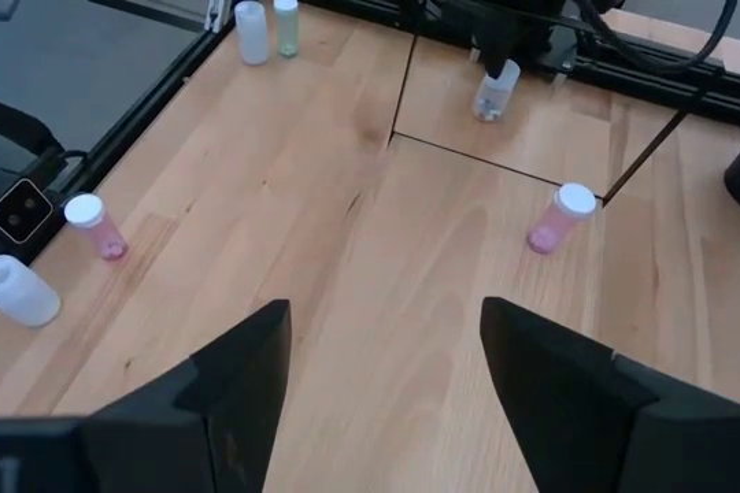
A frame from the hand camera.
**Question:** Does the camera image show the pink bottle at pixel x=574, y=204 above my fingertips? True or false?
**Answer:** true

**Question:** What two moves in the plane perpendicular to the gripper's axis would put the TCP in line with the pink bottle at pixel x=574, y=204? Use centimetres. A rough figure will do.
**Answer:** 14 right, 3 down

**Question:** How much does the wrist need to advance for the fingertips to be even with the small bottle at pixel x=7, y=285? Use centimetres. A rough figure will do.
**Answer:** 17

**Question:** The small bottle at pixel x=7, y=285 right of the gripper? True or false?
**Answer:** false

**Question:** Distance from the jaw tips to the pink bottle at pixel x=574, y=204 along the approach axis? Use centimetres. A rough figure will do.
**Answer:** 20

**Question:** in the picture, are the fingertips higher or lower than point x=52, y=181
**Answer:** lower

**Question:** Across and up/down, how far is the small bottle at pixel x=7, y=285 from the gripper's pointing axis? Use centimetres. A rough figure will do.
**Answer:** 25 left, 8 down

